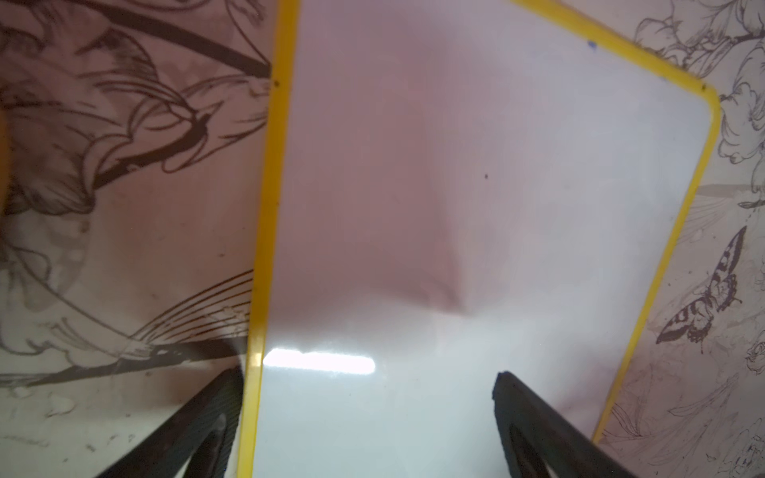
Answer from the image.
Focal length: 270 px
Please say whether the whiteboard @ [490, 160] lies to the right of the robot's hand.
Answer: Yes
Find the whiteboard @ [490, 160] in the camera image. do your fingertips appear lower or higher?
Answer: Lower
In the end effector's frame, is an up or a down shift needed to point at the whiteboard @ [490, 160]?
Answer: Up
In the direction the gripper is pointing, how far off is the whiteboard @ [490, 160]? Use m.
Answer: 0.044 metres
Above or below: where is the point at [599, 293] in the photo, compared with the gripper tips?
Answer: Above
